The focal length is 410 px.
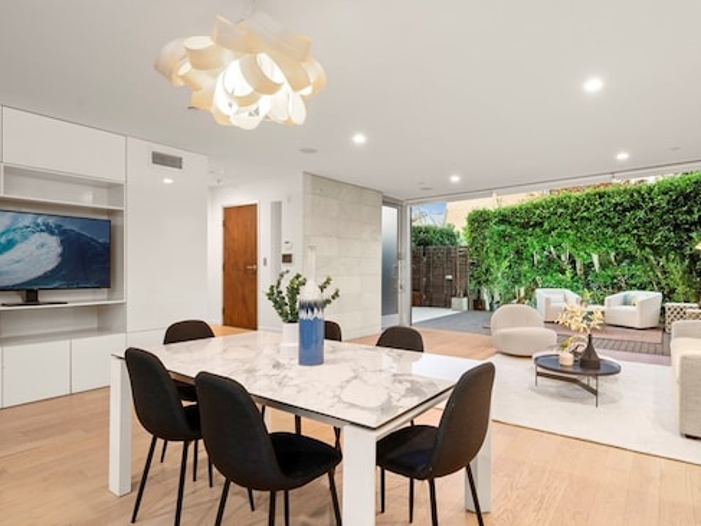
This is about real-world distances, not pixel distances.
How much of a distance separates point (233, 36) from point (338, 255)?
5012mm

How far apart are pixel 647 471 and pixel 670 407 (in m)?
1.30

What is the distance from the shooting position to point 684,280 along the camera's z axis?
266 inches

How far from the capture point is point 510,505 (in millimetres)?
2003

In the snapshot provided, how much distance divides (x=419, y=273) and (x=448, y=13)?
795cm

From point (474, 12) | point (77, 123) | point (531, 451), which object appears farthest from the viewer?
point (77, 123)

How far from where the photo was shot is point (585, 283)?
8.04 metres

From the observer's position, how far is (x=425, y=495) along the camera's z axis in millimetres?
2151

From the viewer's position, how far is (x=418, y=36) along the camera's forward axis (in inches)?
95.9

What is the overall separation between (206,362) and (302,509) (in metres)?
0.89

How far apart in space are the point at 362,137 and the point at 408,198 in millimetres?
3619

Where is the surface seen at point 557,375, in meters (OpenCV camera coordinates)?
(1.96, 1.06, 3.69)

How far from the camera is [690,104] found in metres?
3.18

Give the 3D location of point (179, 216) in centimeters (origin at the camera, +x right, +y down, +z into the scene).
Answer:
(-189, -51, 485)

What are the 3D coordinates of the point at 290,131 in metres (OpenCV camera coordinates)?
(-0.59, -1.31, 4.27)

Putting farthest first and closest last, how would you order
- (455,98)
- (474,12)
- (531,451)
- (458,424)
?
(455,98)
(531,451)
(474,12)
(458,424)

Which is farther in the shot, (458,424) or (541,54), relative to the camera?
(541,54)

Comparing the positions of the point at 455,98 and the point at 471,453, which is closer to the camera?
the point at 471,453

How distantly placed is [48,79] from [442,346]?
501 cm

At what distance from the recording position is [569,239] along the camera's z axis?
26.9 ft

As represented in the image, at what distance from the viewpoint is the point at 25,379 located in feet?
12.3

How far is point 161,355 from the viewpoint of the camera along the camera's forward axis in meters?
2.24

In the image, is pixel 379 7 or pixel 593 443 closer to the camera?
pixel 379 7
